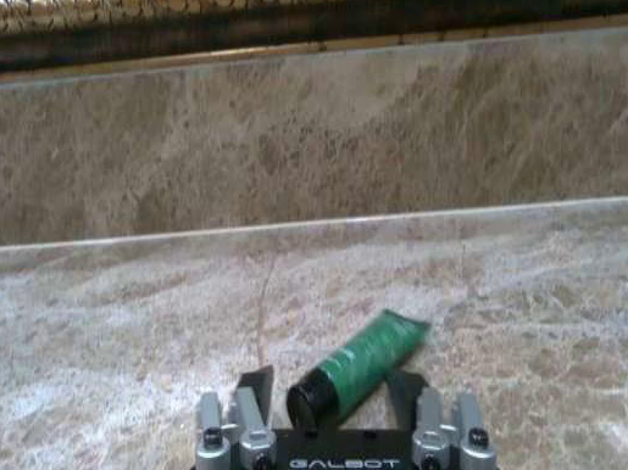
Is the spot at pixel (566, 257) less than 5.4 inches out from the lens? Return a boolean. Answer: false
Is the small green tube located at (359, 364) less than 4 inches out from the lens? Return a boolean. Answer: false
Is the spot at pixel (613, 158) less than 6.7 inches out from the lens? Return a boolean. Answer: false
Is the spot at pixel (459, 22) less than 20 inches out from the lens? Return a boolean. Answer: true
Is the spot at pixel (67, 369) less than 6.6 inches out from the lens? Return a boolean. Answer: false
